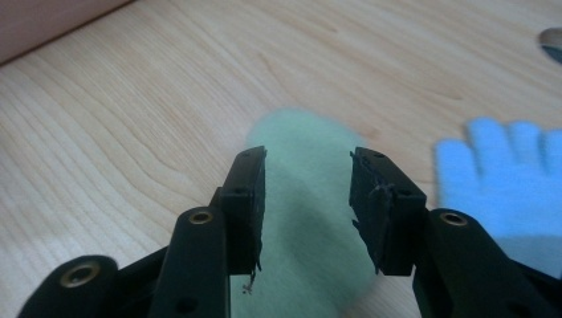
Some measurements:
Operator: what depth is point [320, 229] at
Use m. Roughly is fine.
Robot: 0.14
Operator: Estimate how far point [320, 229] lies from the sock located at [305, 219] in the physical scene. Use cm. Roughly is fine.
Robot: 1
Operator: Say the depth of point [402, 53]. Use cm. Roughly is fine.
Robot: 21
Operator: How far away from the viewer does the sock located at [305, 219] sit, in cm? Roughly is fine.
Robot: 14
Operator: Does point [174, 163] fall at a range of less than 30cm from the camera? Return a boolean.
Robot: true
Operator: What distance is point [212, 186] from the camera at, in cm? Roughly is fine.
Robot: 15
